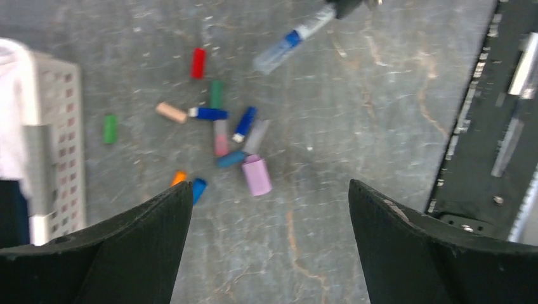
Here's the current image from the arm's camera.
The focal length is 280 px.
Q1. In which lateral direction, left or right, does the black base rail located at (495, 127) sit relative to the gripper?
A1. My answer: right.

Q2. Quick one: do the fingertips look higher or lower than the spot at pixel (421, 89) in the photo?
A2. In the photo, the fingertips appear lower than the spot at pixel (421, 89).

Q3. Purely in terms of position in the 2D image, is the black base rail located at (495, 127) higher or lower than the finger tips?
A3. The black base rail located at (495, 127) is higher in the 2D image.

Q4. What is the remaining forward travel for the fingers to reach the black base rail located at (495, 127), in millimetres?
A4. 147mm.

